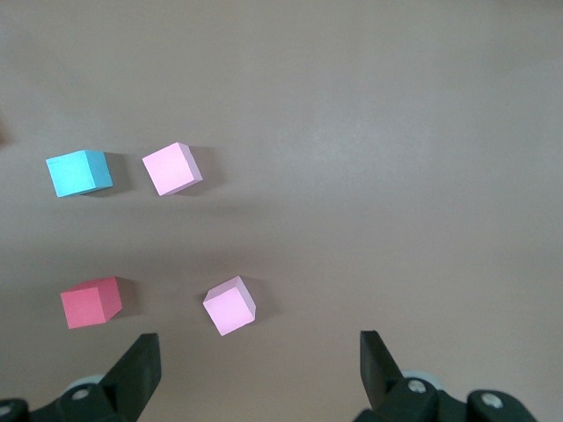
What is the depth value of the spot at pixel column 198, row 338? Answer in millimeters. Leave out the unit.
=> 600
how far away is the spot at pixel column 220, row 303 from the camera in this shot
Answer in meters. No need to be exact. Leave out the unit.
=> 0.52
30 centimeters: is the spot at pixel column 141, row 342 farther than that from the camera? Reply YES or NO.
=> NO
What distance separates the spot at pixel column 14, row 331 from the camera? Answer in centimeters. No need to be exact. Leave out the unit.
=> 59
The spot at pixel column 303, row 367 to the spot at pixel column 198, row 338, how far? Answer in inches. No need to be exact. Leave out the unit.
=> 8
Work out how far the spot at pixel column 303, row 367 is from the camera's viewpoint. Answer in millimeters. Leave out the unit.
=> 607
